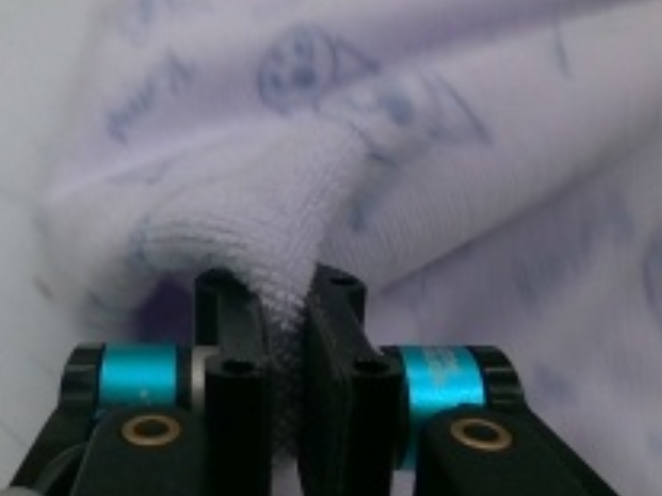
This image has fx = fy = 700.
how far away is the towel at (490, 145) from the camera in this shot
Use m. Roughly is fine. It's roughly 0.17 metres from the lens.
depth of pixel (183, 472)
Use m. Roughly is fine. 0.06 metres.
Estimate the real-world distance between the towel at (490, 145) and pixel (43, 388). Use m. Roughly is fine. Straight line: 0.14 metres.
